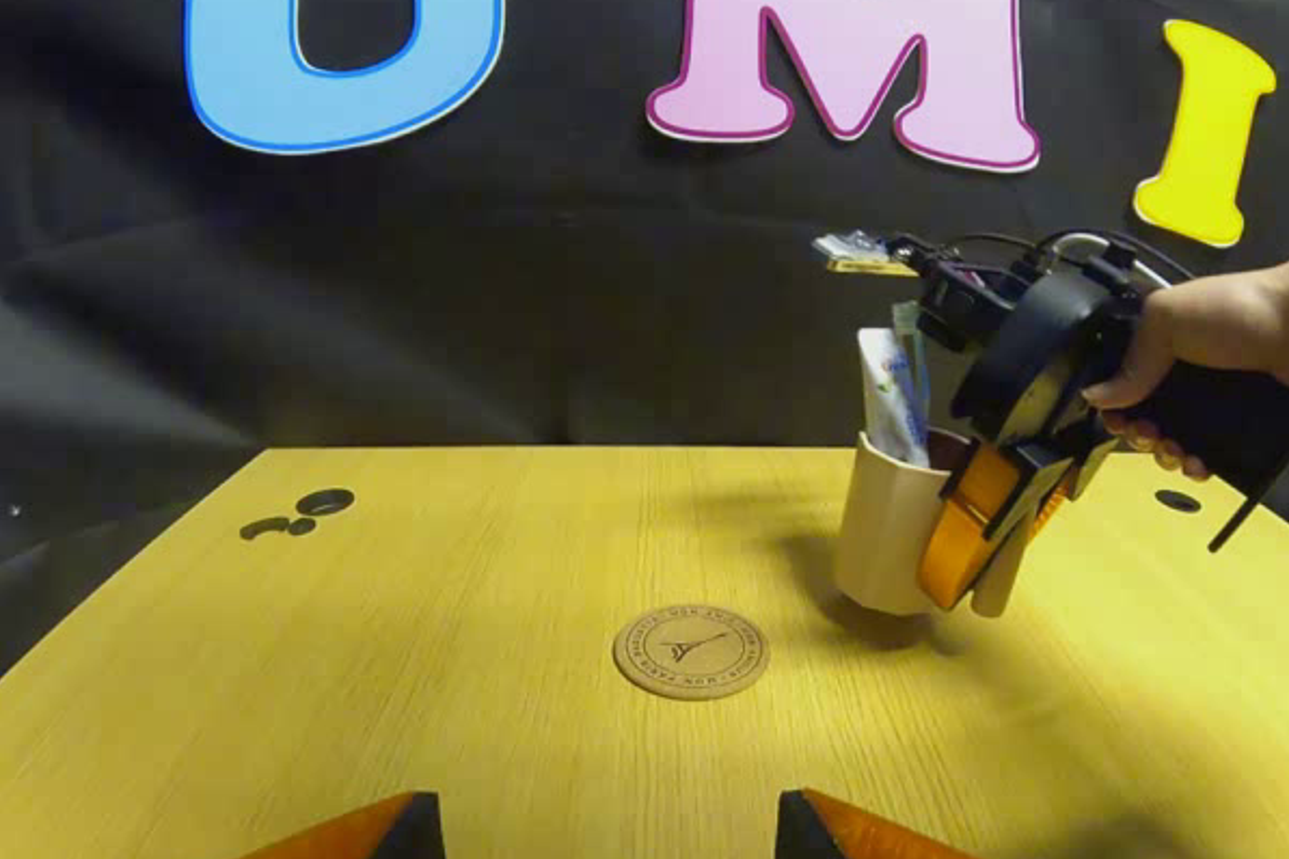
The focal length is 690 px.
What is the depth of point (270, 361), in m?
0.58
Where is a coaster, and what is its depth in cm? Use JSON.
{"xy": [687, 650], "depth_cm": 37.2}
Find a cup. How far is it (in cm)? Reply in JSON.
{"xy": [888, 525], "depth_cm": 35.6}
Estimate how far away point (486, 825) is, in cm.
26.0
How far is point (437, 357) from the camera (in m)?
0.60
